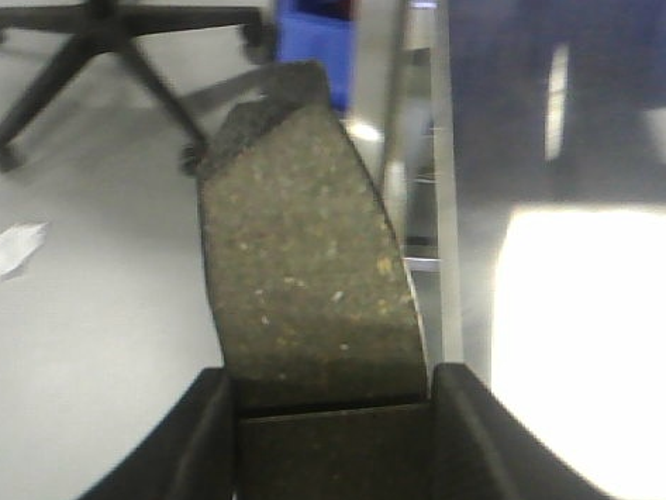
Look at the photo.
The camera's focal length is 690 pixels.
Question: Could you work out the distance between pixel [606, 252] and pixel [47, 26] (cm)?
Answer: 136

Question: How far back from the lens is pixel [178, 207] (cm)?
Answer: 134

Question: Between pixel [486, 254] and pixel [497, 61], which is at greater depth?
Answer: pixel [497, 61]

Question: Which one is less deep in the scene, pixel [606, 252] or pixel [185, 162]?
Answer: pixel [606, 252]

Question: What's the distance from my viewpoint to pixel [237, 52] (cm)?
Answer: 157

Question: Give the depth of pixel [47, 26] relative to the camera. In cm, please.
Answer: 141

